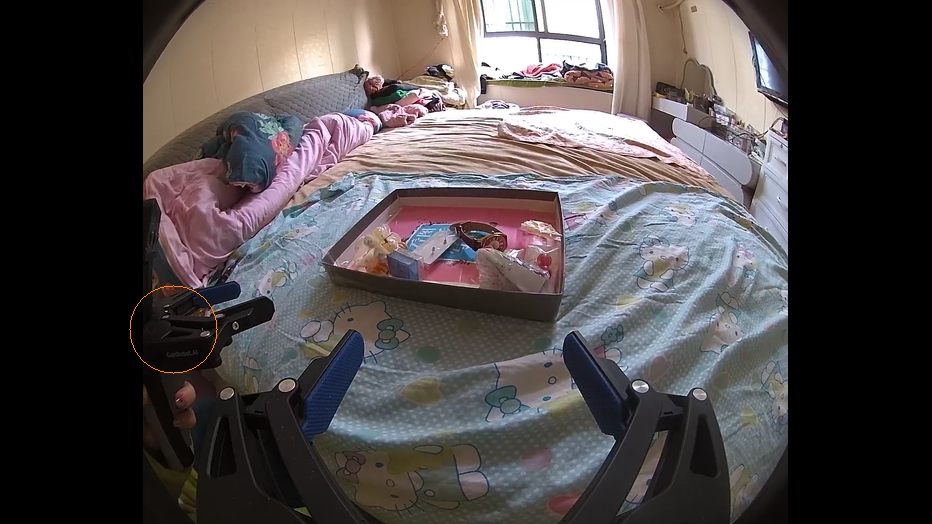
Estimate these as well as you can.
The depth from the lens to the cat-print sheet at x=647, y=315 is 213 millimeters.
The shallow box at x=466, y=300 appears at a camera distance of 250 millimeters.
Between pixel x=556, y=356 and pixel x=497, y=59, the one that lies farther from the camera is pixel x=497, y=59.
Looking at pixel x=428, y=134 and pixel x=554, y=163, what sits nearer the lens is pixel x=554, y=163.
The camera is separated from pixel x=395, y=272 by 302 millimeters.
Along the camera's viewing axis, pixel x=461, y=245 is 348 millimeters out.
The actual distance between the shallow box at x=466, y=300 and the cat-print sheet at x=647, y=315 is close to 204 millimeters.
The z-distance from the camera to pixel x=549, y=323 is 238 millimeters.
